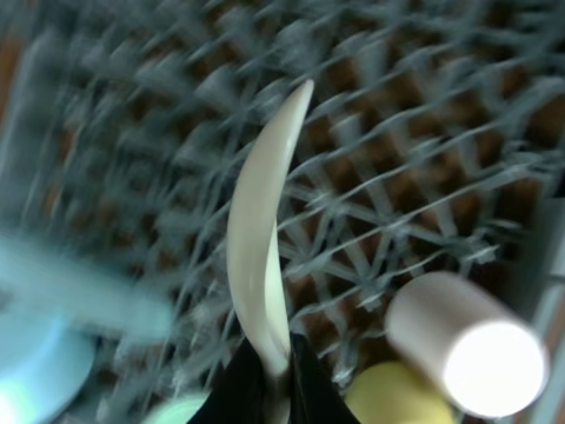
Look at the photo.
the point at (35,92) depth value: 37.1 cm.
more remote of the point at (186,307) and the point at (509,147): The point at (186,307).
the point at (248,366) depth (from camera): 7.2 cm.
